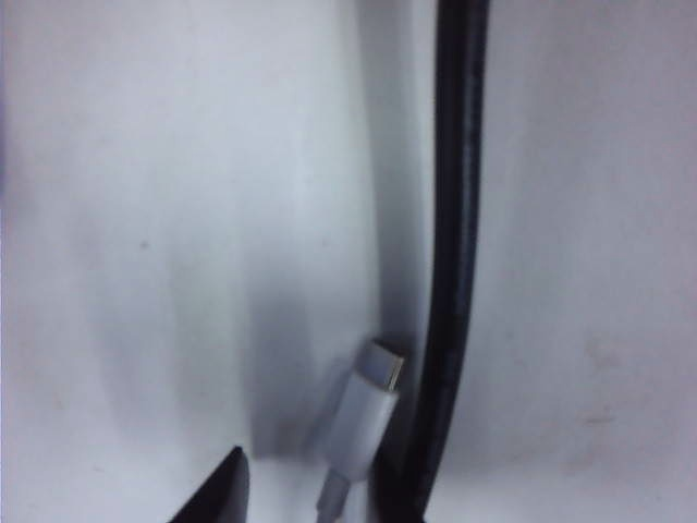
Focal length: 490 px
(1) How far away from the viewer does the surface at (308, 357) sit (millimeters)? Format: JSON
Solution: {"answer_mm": 100}
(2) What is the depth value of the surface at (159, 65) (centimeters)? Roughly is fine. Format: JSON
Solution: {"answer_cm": 8}
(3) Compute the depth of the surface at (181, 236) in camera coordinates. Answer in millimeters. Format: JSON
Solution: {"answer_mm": 94}
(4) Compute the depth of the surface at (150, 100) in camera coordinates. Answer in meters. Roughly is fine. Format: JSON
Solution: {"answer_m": 0.09}
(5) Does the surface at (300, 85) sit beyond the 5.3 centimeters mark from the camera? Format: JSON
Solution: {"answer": true}
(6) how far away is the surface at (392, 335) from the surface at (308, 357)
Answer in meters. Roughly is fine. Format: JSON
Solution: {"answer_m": 0.02}
